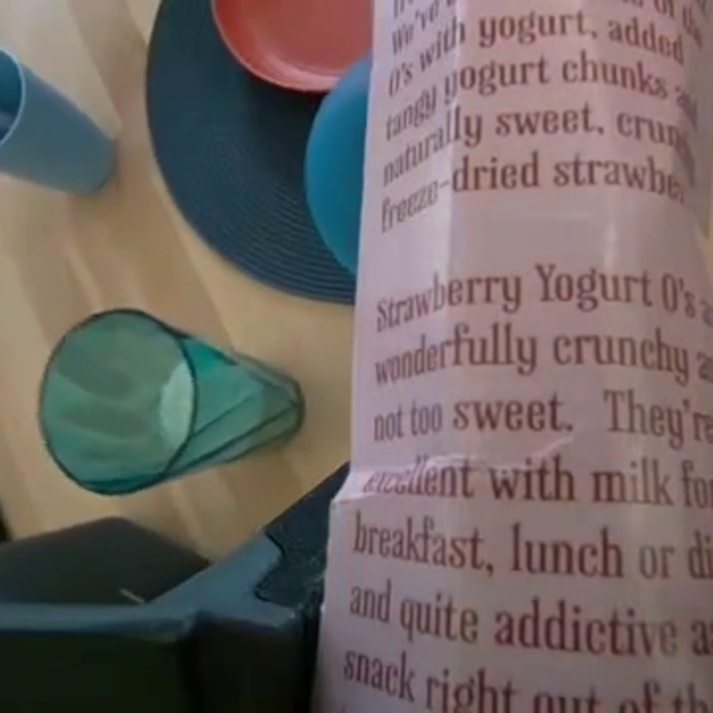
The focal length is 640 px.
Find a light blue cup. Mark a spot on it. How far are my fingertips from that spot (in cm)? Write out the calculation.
Where the fingertips would meet: at (463, 474), depth: about 11.0 cm
Light blue cup: at (56, 151), depth: about 44.7 cm
Forward = object depth - fingertip depth = 44.7 - 11.0 = 33.7 cm
Right of the fingertips: about -25.5 cm
Down from the fingertips: about -16.8 cm
Straight-line distance = sqrt(forward^2 + right^2 + down^2) = sqrt(33.7^2 + (-25.5)^2 + (-16.8)^2) = 45.5 cm
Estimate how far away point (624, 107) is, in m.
0.063
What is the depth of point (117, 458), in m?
0.331
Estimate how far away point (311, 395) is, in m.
0.448
